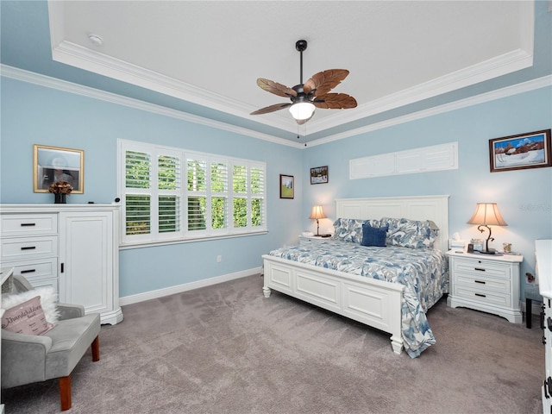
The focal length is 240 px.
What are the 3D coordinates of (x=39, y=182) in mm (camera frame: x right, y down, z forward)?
(-2718, -282, 2748)

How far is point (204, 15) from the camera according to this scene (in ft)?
7.08

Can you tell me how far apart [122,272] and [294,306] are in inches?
94.7

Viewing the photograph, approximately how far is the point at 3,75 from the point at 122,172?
145cm

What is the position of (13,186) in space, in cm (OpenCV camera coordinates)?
(-288, -22, 262)

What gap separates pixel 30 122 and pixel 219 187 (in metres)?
2.47

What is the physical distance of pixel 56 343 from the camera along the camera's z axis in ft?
5.33

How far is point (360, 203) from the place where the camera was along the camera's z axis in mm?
4699

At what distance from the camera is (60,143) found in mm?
2887

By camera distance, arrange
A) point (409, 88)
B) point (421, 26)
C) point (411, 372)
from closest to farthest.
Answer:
1. point (411, 372)
2. point (421, 26)
3. point (409, 88)

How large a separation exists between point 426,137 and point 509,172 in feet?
3.87

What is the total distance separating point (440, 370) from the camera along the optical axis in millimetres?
1947

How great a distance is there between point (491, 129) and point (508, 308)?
7.57 ft

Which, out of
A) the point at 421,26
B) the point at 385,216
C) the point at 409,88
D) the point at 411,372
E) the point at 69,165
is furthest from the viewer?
the point at 385,216

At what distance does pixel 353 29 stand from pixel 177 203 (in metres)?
3.26

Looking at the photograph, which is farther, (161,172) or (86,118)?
(161,172)

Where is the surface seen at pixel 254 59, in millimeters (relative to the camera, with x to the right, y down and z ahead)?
(-256, -1722, 2787)

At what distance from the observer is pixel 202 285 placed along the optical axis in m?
4.04

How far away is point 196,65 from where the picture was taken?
2.92 metres

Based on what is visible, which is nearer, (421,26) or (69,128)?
(421,26)

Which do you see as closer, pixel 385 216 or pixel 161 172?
pixel 161 172

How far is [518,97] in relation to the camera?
10.1 ft

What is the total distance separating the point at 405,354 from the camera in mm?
2182
